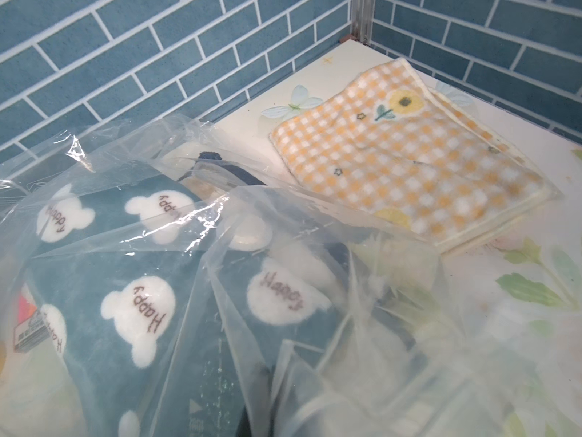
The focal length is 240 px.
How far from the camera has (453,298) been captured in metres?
0.28

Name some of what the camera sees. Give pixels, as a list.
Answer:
- vacuum bag (170, 227)

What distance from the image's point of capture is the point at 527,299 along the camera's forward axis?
0.893ft

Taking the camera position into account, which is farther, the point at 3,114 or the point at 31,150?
the point at 31,150

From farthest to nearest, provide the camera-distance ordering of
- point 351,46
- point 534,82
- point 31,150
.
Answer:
point 351,46 → point 534,82 → point 31,150

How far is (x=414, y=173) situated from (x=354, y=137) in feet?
0.36

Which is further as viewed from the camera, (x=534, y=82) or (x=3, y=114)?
(x=534, y=82)

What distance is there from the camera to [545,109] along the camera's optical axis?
1.349ft

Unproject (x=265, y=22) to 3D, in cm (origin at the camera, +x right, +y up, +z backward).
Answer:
(-5.1, 33.9, -47.2)

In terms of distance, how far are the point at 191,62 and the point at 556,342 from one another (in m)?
0.60

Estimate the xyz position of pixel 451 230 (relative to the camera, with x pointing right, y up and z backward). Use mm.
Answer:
(179, -14, -291)

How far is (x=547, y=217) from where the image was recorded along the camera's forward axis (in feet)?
1.02

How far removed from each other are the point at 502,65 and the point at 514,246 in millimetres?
290

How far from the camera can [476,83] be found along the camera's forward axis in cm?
46.7

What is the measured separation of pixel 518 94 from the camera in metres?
0.43

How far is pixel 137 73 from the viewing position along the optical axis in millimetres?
398

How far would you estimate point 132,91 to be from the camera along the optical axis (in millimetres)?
410

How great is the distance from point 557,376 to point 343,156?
12.18 inches
